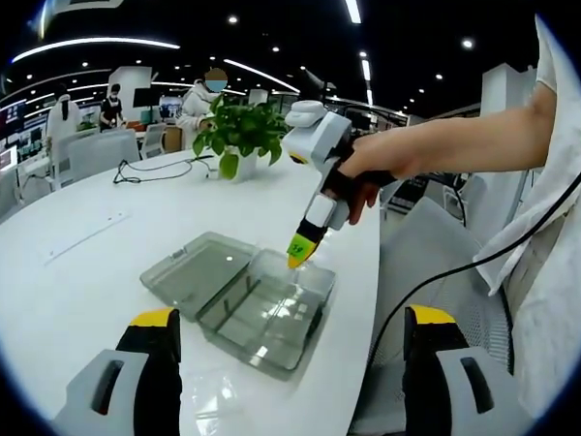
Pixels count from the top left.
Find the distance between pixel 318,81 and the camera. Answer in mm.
1811 millimeters
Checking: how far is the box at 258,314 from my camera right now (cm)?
24.7 centimeters
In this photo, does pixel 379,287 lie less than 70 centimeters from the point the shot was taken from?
yes
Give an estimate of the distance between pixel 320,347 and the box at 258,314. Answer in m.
0.092 meters
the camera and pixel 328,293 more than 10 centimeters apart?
yes
